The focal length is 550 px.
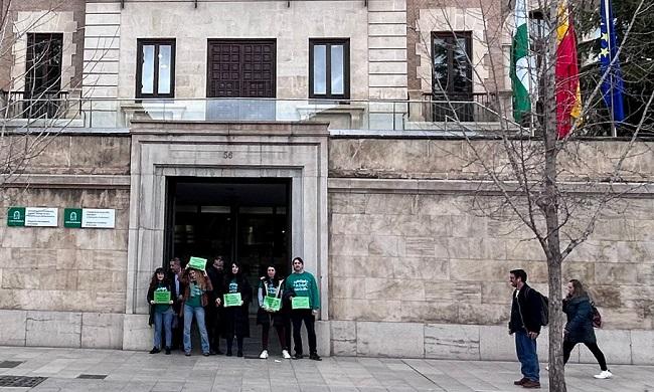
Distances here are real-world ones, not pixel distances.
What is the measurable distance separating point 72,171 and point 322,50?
7.46m

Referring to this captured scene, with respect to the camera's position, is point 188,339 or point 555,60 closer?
point 555,60

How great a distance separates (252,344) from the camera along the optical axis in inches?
498

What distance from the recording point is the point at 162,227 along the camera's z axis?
12000 millimetres

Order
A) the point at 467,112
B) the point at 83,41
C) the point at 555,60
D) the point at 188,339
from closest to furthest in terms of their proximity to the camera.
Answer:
the point at 555,60 < the point at 188,339 < the point at 467,112 < the point at 83,41

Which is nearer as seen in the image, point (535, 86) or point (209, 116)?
point (535, 86)

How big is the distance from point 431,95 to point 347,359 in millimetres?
8044

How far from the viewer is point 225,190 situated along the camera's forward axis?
623 inches

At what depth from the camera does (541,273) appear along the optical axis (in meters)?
11.9

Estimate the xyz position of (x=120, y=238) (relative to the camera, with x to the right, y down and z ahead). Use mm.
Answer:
(-4457, 922, 11953)

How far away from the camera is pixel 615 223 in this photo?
11922mm

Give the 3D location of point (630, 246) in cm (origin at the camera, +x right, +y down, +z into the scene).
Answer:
(648, 109, 1184)

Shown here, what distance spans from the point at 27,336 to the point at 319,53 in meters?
10.1

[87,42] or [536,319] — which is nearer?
[536,319]

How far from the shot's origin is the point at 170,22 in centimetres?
1563

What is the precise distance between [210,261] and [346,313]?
6.71m

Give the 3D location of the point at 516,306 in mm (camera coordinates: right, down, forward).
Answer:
(3231, 1877, 9445)

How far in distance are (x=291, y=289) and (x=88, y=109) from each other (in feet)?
21.2

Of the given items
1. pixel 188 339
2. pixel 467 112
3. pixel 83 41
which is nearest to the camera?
pixel 188 339

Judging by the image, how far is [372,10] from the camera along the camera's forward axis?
1582cm

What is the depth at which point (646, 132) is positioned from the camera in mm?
13930

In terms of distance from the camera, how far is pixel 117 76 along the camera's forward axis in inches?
610

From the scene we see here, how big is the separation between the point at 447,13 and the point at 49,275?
12.6 m
